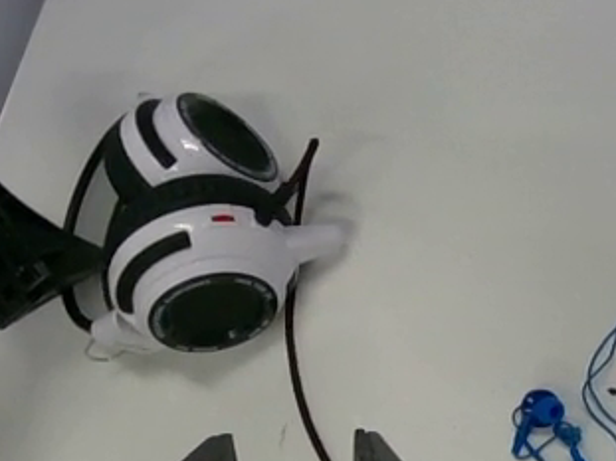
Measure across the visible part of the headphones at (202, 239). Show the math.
True size ≈ 13.3 cm
Edge pixels: (200, 95), (205, 350)
Size in the image = sqrt((205 - 200)^2 + (350 - 95)^2) = 255 px
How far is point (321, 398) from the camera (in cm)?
40.5
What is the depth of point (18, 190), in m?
0.644
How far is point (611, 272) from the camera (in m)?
0.331
